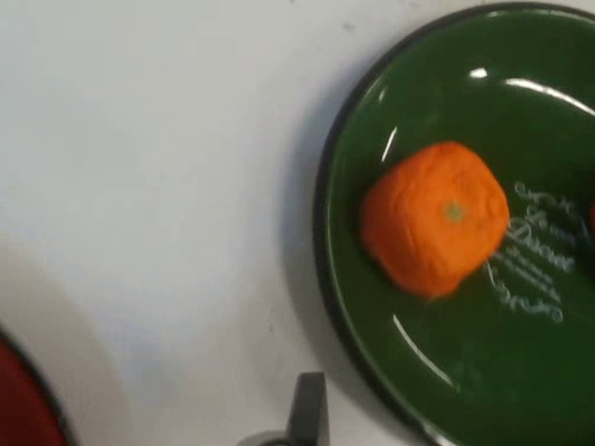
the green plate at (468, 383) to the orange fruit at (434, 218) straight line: 84 millimetres
